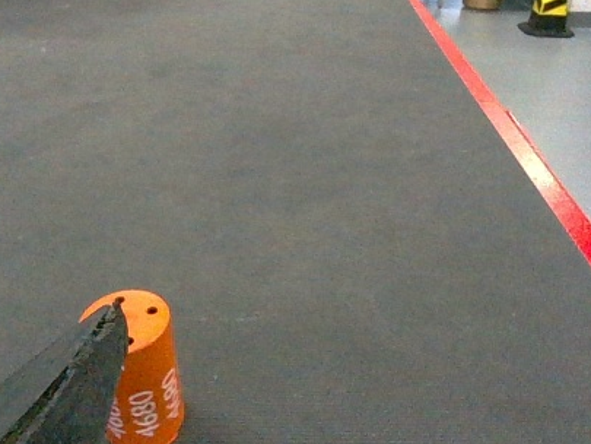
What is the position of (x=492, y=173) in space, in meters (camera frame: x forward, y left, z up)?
(0.601, -0.204, 0.051)

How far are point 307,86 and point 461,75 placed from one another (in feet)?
0.783

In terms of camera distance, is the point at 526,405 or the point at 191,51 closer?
the point at 526,405

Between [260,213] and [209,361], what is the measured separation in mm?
177

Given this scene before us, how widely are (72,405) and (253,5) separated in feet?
3.987

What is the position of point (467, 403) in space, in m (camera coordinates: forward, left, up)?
(0.354, -0.102, -0.108)

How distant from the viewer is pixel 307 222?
1.685ft

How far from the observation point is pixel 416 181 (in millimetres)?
582

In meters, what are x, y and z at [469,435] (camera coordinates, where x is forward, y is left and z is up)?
(0.335, -0.098, -0.120)

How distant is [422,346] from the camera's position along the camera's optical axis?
39.2 cm

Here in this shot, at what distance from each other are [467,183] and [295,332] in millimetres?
275

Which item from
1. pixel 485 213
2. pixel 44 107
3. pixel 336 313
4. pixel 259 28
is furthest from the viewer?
pixel 259 28

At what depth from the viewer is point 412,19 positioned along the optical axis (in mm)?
1114

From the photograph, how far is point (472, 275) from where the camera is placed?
45.7 centimetres

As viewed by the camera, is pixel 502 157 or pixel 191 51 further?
pixel 191 51

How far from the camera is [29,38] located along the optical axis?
98.1 centimetres

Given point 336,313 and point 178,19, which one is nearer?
point 336,313

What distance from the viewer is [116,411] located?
0.299m

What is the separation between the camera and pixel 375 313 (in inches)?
16.46

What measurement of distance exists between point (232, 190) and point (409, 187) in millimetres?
172

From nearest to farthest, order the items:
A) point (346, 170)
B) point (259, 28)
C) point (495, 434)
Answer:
point (495, 434)
point (346, 170)
point (259, 28)

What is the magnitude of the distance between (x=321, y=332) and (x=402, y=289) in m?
0.077

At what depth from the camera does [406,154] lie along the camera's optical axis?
0.634 meters
